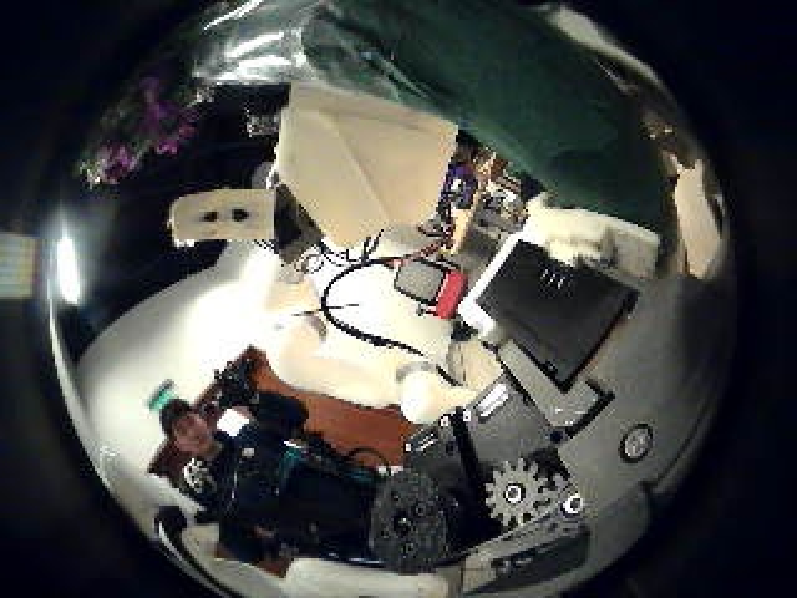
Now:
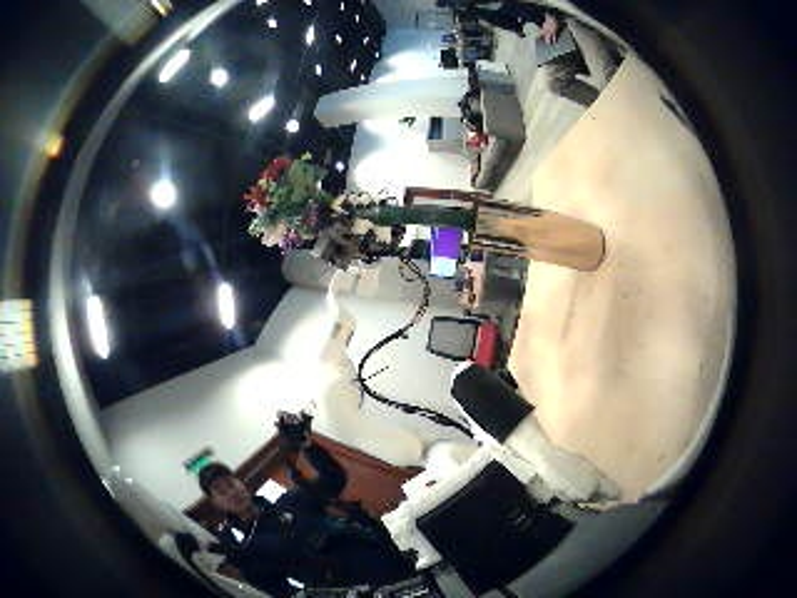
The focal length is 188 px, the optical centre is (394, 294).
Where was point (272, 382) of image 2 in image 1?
[232, 305]
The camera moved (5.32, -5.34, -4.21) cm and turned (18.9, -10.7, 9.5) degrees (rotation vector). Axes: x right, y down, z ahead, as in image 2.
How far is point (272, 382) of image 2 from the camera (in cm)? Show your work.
Match in image 1: (232, 305)
Lens distortion: too large to triangulate
Depth by eye ≈ 162.1 cm
